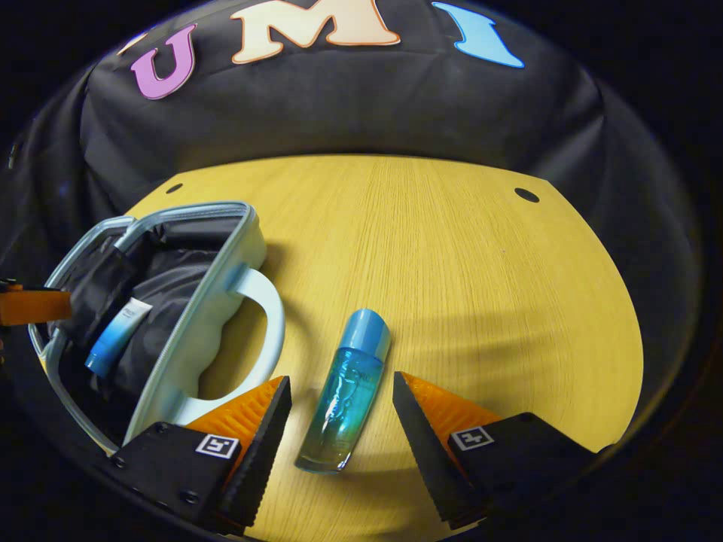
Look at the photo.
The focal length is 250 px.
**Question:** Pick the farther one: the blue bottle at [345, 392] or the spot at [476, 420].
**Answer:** Probably the blue bottle at [345, 392].

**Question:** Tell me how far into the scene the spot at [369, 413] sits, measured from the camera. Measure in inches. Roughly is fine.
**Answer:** I'd say 6in.

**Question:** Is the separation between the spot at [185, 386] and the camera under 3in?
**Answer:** Nope

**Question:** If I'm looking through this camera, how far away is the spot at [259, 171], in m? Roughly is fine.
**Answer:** 0.49m or so.

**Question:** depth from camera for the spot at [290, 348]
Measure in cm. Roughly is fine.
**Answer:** Close to 20cm.

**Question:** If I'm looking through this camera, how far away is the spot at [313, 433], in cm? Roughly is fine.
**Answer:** 12cm.

